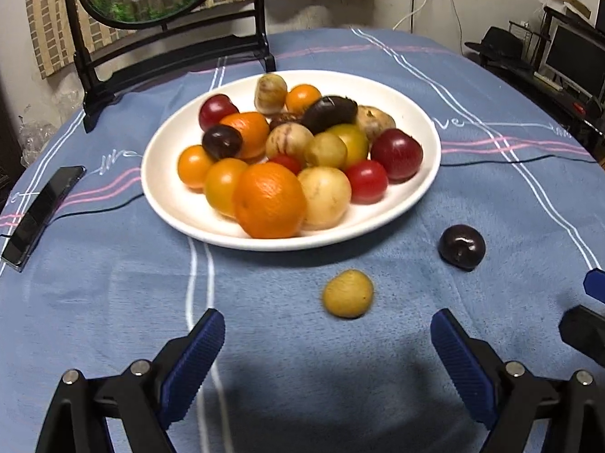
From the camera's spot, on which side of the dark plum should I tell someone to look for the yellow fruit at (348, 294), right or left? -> left
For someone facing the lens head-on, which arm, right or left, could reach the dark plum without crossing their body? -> left
